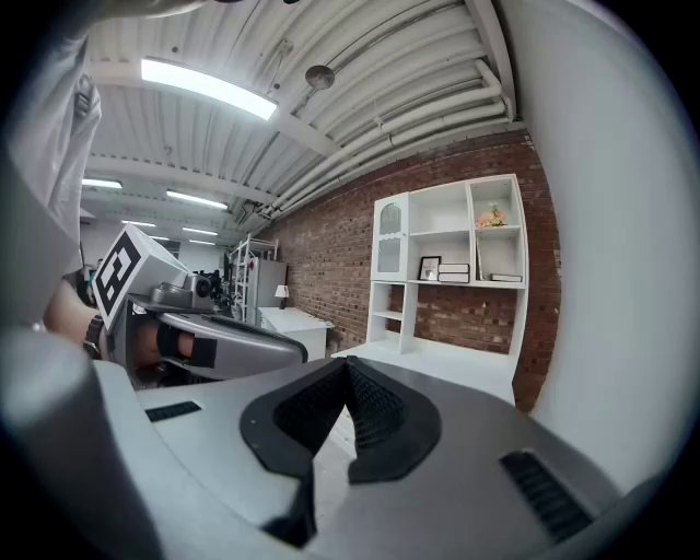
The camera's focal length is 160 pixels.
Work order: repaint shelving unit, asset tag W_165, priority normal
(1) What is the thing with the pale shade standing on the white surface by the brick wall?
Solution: It is a small table lamp.
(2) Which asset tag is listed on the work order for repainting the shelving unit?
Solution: The asset tag listed is W_165.
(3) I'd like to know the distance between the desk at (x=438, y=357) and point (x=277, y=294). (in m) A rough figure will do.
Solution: 2.2
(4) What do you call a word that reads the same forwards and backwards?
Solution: A palindrome
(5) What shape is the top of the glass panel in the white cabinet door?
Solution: The top of the glass panel is arched.
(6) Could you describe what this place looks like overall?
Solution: It is an indoor space with a red brick wall, a white ribbed ceiling with pipes, and bright overhead lights. White furniture stands along the brick wall, including a tall shelving unit with a few decorations on it. Grey gripper hardware fills the foreground, and a person's arm is visible on the left.
